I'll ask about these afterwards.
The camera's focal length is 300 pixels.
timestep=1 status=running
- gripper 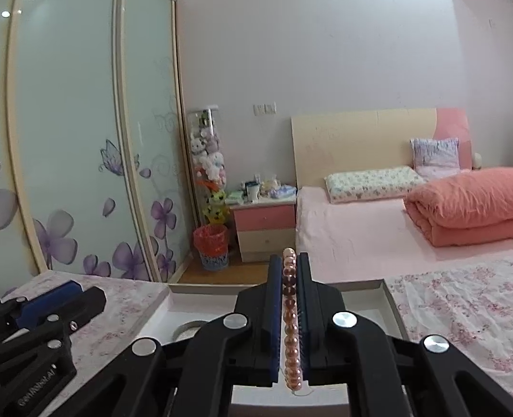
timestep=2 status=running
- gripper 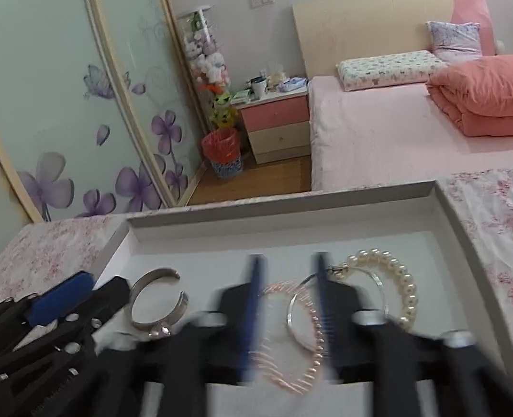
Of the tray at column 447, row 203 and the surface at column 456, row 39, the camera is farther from the surface at column 456, row 39.
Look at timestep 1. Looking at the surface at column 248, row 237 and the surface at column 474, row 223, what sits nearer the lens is the surface at column 474, row 223.
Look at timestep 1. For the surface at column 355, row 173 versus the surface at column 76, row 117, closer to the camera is the surface at column 76, row 117.
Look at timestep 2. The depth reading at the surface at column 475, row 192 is twenty-three centimetres.
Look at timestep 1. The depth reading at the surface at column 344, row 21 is one hundred ninety-one centimetres.
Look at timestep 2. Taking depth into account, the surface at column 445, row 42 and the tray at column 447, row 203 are one hundred ninety-six centimetres apart.
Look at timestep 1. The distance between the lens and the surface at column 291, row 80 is two hundred eleven centimetres.
